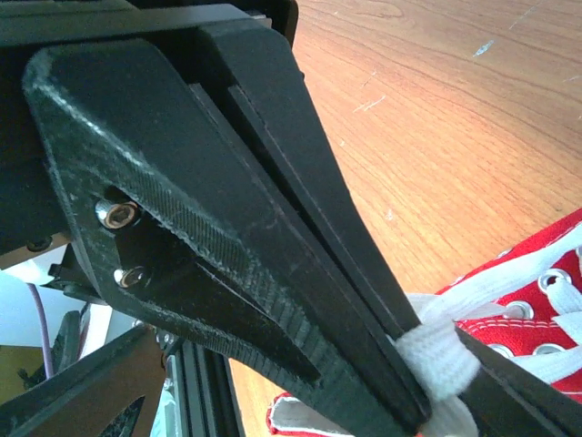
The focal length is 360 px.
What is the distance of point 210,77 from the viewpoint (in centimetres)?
6.8

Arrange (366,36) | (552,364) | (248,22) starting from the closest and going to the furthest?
(248,22)
(552,364)
(366,36)

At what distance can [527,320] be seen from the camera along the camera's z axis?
0.12 m

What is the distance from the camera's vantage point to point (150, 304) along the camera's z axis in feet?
0.27

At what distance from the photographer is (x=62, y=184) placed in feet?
0.21

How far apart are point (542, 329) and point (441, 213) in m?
0.11

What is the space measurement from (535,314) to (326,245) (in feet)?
0.34

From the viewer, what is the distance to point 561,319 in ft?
0.37

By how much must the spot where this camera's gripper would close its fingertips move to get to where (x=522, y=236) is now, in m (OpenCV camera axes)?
(0.114, -0.025, 0.081)

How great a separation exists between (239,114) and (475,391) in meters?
0.07

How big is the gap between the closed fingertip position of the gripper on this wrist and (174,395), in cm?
36.0

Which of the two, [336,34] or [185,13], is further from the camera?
[336,34]

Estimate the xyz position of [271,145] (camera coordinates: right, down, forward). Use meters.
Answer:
(-0.003, -0.013, 0.062)

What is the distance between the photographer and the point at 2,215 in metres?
0.07

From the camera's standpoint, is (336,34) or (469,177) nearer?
(469,177)

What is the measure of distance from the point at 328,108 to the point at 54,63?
0.31 m

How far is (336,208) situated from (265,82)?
2.8 cm

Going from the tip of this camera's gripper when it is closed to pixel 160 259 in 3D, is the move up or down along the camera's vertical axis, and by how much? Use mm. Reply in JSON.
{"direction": "up", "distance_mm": 24}

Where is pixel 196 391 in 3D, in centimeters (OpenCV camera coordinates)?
(-9.6, 17.5, 35.9)

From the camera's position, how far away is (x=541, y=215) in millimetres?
172

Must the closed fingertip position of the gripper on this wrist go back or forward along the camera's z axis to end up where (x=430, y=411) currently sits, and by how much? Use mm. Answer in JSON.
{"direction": "back", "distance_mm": 38}

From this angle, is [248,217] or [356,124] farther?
[356,124]

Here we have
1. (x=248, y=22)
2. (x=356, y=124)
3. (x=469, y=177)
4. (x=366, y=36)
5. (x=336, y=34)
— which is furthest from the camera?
(x=336, y=34)

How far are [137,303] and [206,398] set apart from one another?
0.30 m

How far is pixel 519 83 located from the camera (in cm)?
20.2

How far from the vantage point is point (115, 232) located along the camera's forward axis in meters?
0.07

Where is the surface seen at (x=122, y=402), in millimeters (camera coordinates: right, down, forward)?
(-36, 39, 75)
